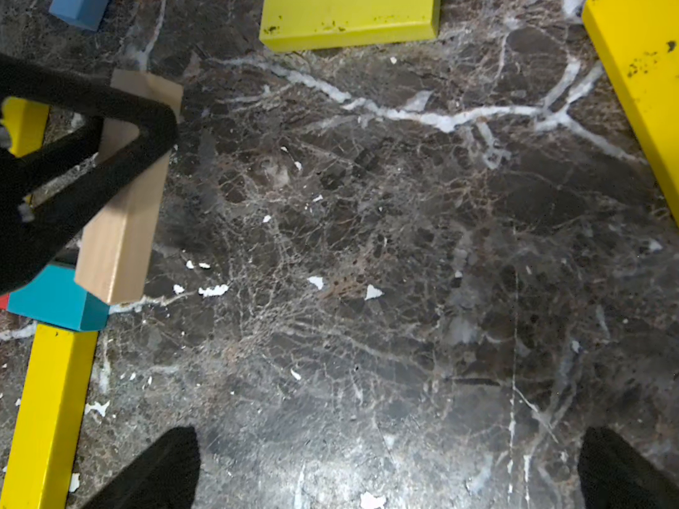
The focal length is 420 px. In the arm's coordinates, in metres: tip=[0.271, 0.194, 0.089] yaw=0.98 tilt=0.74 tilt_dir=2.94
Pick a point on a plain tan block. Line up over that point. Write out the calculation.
Plain tan block: pixel (123, 225)
Where the gripper would land: (452, 385)
Error right in the image ≈ -0.132 m
Error up in the image ≈ 0.060 m
Image right, in the arm's axes = (cos(yaw), sin(yaw)) = (cos(0.98), sin(0.98)) = (0.557, 0.830)
Image up, in the arm's axes = (-sin(yaw), cos(yaw)) = (-0.830, 0.557)
Move = error right × image right + error up × image up = -0.132 × (0.557, 0.830) + 0.060 × (-0.830, 0.557) = (-0.123, -0.076) m
Target = tip + move = (0.271, 0.194) + (-0.123, -0.076) = (0.148, 0.118) m
Distance to move = √((-0.123)² + (-0.076)²) = 0.145 m
Already lined up (within 0.02 m)? 0.145 ≥ 0.02, so no
